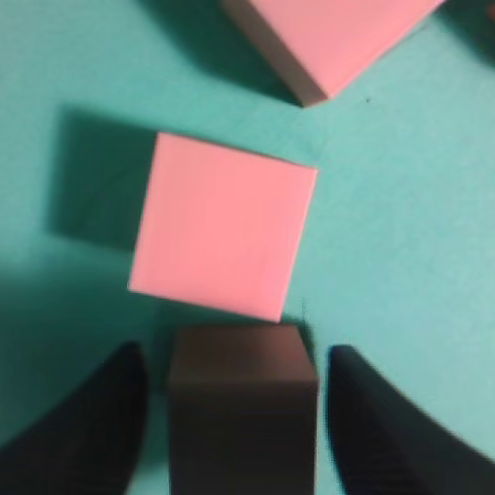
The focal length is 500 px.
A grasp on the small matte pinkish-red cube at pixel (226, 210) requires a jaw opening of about 1.2 in.
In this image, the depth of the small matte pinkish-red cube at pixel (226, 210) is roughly 3.7 in.
